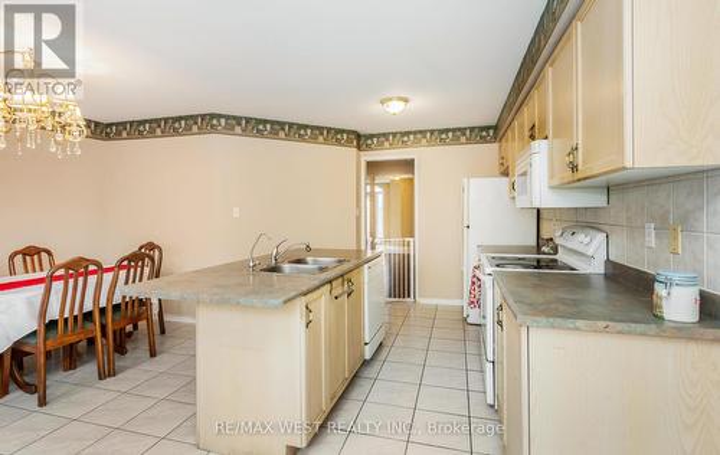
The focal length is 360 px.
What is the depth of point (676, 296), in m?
1.107
